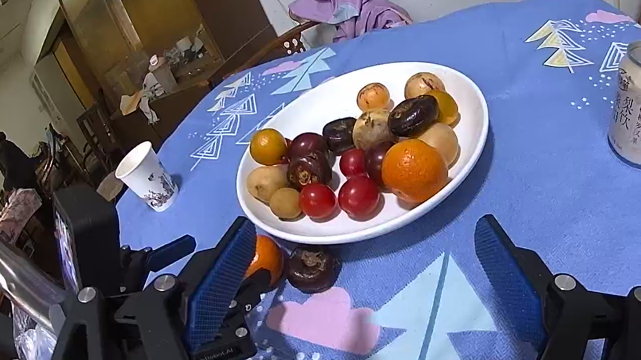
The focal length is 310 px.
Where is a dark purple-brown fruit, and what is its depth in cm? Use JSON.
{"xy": [307, 168], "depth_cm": 26.6}
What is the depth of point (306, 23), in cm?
115.6
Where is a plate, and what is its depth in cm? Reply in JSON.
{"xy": [333, 100], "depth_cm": 39.3}
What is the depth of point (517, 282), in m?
0.077
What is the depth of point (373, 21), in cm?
98.8
